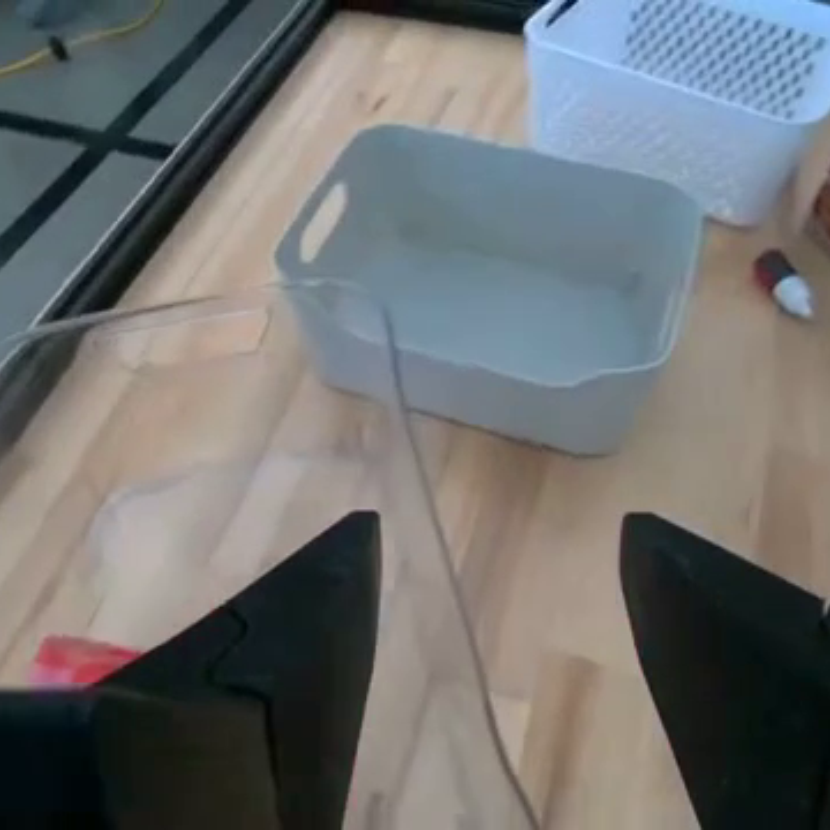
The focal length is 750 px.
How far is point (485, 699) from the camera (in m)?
0.32
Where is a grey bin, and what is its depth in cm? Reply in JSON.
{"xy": [519, 252], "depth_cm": 45.7}
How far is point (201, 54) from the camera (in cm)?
221.3
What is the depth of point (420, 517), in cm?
36.9
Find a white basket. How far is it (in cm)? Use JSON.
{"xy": [704, 123], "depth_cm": 44.5}
